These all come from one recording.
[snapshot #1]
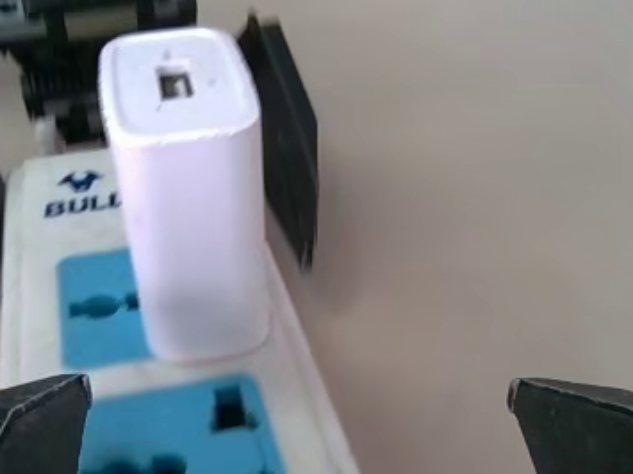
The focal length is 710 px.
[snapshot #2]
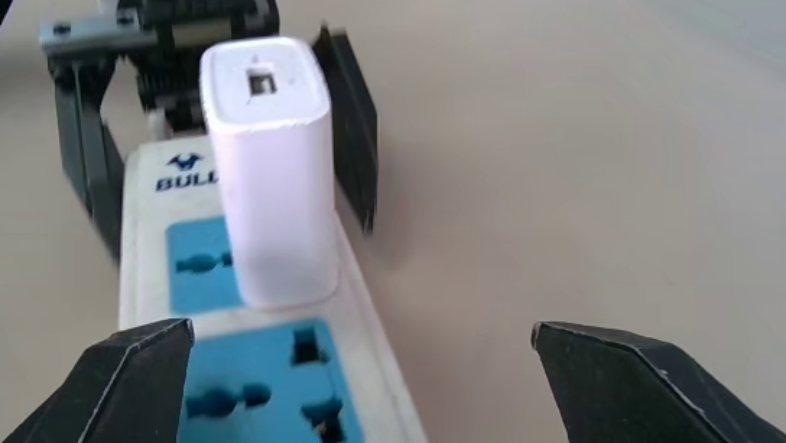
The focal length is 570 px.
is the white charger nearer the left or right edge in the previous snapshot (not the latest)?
left
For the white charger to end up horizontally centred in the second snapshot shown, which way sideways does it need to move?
right
